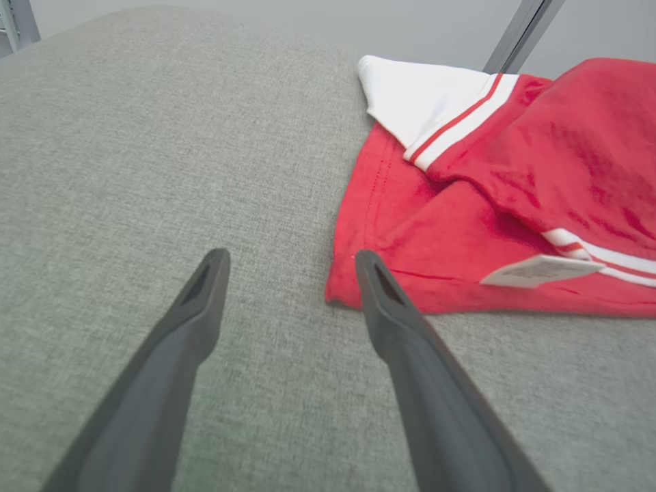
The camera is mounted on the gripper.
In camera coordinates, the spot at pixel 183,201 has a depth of 150 mm.
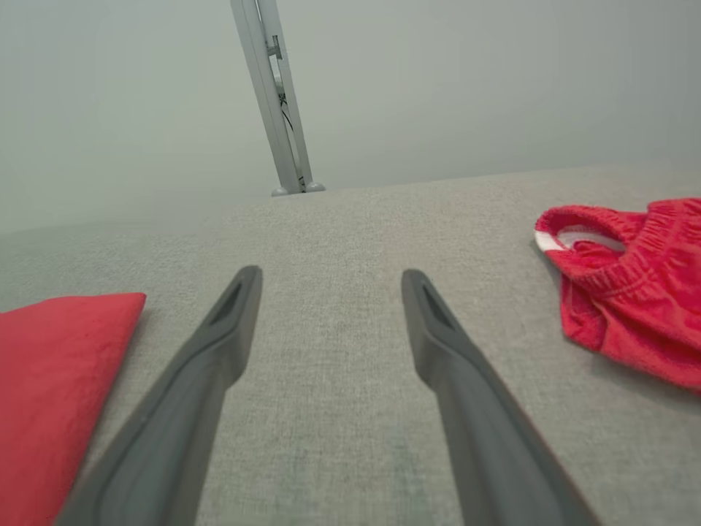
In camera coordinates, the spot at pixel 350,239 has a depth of 303 mm.
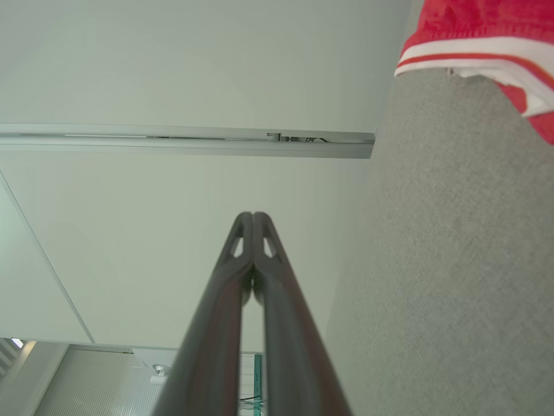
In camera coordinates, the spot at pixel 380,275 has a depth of 343 mm.
